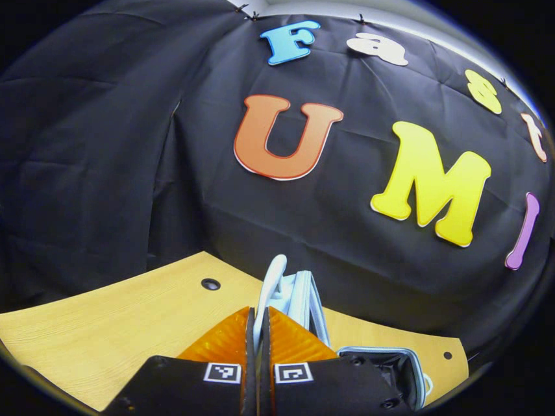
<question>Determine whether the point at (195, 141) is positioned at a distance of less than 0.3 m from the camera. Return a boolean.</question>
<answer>false</answer>
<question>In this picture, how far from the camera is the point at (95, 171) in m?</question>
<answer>approx. 0.438 m</answer>
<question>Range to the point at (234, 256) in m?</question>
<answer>approx. 0.592 m</answer>
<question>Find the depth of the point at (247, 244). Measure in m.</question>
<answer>approx. 0.570 m</answer>
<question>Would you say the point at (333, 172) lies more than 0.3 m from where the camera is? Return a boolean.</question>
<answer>true</answer>
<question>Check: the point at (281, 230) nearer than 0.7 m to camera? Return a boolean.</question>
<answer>true</answer>
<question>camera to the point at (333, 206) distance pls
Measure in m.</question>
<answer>approx. 0.499 m</answer>
